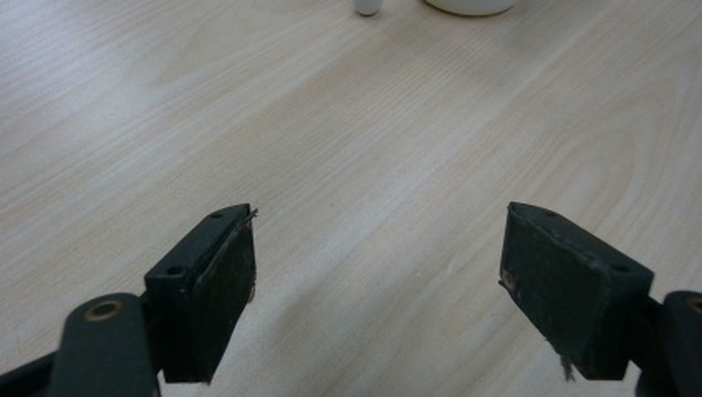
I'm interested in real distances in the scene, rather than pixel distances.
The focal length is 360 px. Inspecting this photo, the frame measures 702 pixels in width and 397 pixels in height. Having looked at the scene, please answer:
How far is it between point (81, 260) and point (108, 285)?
17 mm

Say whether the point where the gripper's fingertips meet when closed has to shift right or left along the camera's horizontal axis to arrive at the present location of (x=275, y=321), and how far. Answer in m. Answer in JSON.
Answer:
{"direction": "left", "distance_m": 0.036}

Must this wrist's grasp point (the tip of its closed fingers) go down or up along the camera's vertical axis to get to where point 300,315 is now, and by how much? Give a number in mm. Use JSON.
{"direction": "down", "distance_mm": 33}

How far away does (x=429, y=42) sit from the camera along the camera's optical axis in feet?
0.639

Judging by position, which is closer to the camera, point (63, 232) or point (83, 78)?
point (63, 232)

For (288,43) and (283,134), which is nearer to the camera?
(283,134)

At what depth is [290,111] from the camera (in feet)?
0.563

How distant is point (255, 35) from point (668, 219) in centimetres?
21.3

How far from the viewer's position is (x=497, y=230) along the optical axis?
0.458 ft

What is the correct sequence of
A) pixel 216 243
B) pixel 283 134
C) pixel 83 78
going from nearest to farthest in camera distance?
pixel 216 243
pixel 283 134
pixel 83 78

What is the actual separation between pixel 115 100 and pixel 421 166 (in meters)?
0.154

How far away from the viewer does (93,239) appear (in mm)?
140

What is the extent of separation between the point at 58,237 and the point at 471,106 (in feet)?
0.608

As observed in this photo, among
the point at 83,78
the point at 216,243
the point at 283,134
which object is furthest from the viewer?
the point at 83,78

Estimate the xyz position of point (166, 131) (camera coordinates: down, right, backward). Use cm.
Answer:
(-3.1, -8.6, -16.7)

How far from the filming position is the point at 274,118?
17.0cm

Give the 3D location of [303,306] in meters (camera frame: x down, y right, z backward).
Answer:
(0.038, -0.017, -0.126)

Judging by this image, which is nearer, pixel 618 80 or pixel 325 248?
pixel 325 248

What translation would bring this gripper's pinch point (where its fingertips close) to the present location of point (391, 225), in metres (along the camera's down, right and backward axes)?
(0.003, 0.006, -0.028)

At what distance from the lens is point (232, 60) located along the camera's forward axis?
0.624 feet

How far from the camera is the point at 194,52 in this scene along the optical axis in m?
0.194

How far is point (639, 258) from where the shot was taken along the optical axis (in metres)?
0.133

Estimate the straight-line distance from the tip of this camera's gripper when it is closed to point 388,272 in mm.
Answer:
27

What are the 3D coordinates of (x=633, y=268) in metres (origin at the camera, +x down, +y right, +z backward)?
(0.012, 0.050, -0.063)

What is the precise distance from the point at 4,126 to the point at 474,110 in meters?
0.223

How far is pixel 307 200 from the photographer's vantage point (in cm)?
14.7

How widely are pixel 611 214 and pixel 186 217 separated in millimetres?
170
